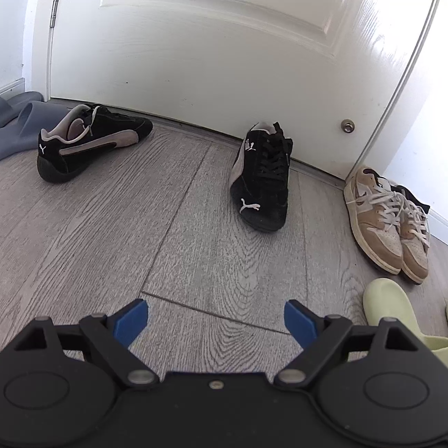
If I drew a straight line from the black sneaker seen at (259, 174) to the tan sneaker seen at (374, 207), how long would it be?
231 mm
Grasp planning: width of the black sneaker seen at (259, 174)?
91 mm
what depth is the black sneaker seen at (259, 174) at
371 mm
How far does the tan sneaker seen at (374, 207) lie from the point of view of this shot?
407 mm
